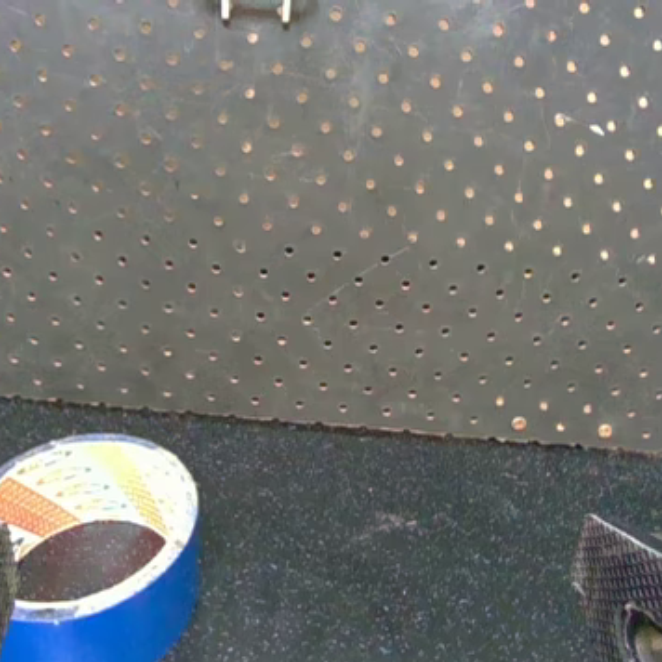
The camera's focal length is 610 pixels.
- quick check: the tape roll left or right of the tool tip
- Left.
- What distance along the pointing axis separates the jaws from the tape roll? [inches]
- Approx. 5.4 inches.
